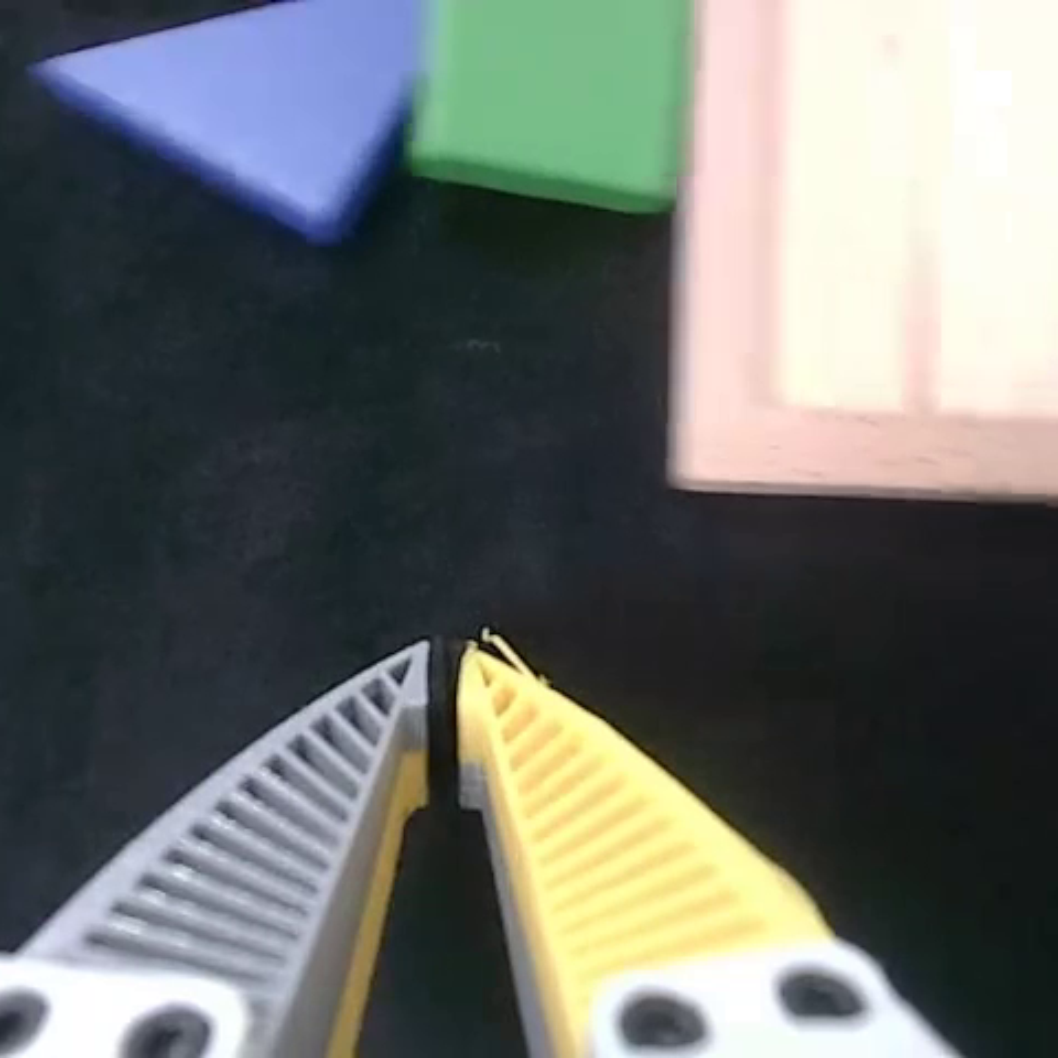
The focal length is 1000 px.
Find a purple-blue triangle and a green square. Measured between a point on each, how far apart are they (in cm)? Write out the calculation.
Purple-blue triangle: at (256, 100), depth ≈ 13.8 cm
Green square: at (552, 100), depth ≈ 13.6 cm
Difference in the image plane ≈ 4.0 cm
Depth difference = 13.8 − 13.6 = 0.2 cm
Straight-line distance = √(difference in the image plane² + depth difference²) = √(4.0² + 0.2²) = 4.0 cm
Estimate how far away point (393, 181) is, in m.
0.142
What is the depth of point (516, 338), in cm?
14.0
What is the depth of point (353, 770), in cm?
10.1
